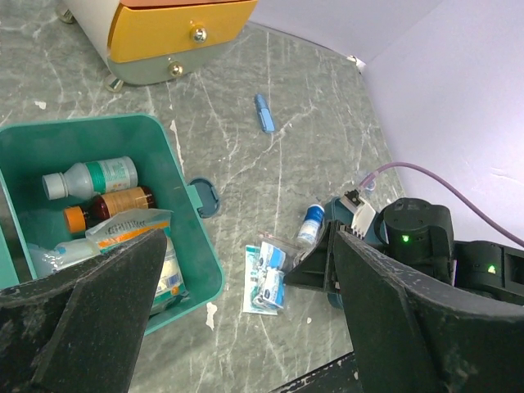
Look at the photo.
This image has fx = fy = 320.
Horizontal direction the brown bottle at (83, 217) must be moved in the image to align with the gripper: right.
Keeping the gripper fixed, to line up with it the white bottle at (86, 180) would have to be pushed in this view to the right.
